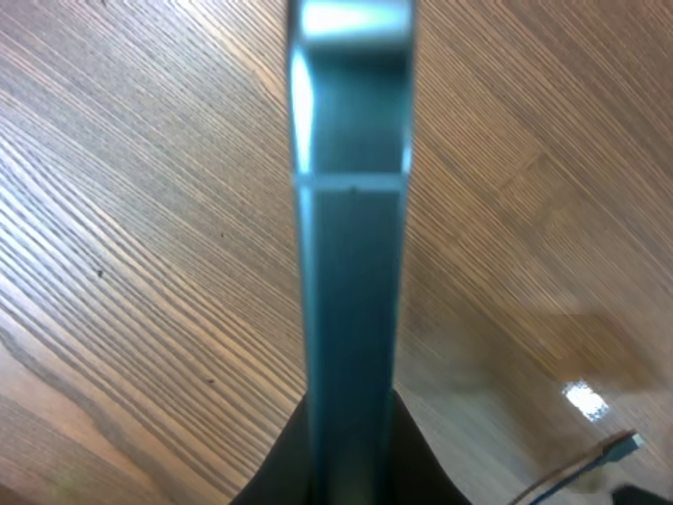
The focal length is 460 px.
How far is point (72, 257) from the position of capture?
0.300 m

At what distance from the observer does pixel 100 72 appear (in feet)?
0.901

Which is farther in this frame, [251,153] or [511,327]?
[511,327]

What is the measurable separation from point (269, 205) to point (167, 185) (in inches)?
2.55

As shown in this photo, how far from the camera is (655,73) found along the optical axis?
28.6 cm

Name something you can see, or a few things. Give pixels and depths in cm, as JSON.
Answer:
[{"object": "phone", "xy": [354, 211], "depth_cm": 4.7}]

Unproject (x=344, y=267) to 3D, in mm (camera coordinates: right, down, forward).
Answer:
(1, 2, 49)

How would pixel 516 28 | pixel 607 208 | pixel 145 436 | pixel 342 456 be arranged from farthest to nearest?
pixel 145 436, pixel 607 208, pixel 516 28, pixel 342 456

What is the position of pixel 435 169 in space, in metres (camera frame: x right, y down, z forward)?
(0.065, -0.055, 0.295)

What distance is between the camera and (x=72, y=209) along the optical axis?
0.960ft

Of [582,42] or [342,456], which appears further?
[582,42]

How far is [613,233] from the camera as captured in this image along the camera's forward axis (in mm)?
310

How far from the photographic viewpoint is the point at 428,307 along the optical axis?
0.317 m

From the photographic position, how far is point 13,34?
26.8 centimetres

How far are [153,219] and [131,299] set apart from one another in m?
0.057

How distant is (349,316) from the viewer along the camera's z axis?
2.05 inches

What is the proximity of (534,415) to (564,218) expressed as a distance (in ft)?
0.503

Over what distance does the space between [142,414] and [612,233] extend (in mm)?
356
